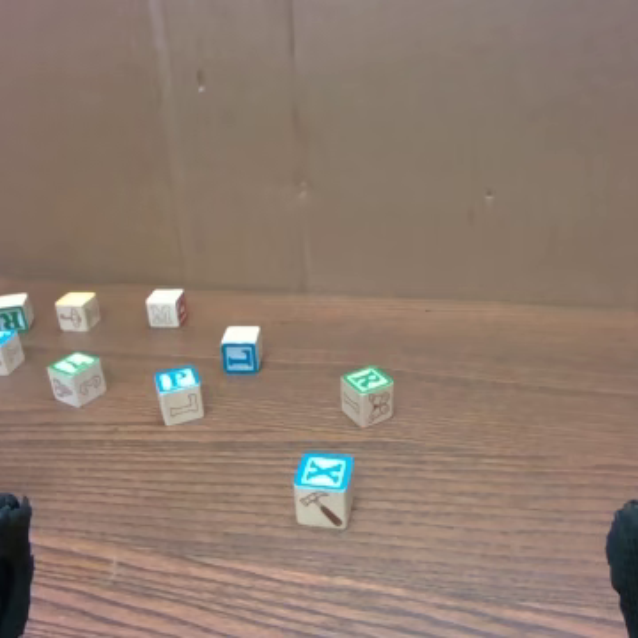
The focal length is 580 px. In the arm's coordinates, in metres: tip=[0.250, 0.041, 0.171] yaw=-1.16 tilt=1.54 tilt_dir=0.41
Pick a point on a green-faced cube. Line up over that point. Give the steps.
Green-faced cube: at (365, 383)
Spot straight below the gripper: below the image
Error right in the image ≈ 0.017 m
Error up in the image ≈ 0.283 m
Image right, in the arm's axes = (cos(yaw), sin(yaw)) = (cos(-1.16), sin(-1.16)) = (0.399, -0.917)
Image up, in the arm's axes = (-sin(yaw), cos(yaw)) = (0.917, 0.399)
Move = error right · image right + error up · image up = 0.017 · (0.399, -0.917) + 0.283 · (0.917, 0.399) = (0.266, 0.097) m
Goal = tip + move = (0.250, 0.041) + (0.266, 0.097) = (0.516, 0.138) m
Distance to move = √(0.266² + 0.097²) = 0.283 m
Lined up already (within 0.02 m)? 0.283 ≥ 0.02, so no
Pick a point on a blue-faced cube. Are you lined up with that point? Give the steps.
Blue-faced cube: at (323, 481)
Spot straight below the gripper: below the image
Error right in the image ≈ -0.011 m
Error up in the image ≈ 0.179 m
Image right, in the arm's axes = (cos(yaw), sin(yaw)) = (cos(-1.16), sin(-1.16)) = (0.399, -0.917)
Image up, in the arm's axes = (-sin(yaw), cos(yaw)) = (0.917, 0.399)
Move = error right · image right + error up · image up = -0.011 · (0.399, -0.917) + 0.179 · (0.917, 0.399) = (0.160, 0.082) m
Goal = tip + move = (0.250, 0.041) + (0.160, 0.082) = (0.410, 0.123) m
Distance to move = √(0.160² + 0.082²) = 0.180 m
Lined up (within 0.02 m)? 0.180 ≥ 0.02, so no
